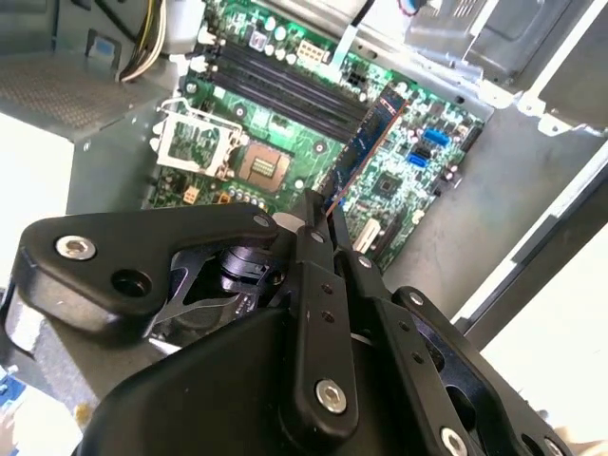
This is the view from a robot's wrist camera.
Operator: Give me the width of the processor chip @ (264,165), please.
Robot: 4.0 centimeters.
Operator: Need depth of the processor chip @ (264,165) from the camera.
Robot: 34.2 centimeters.
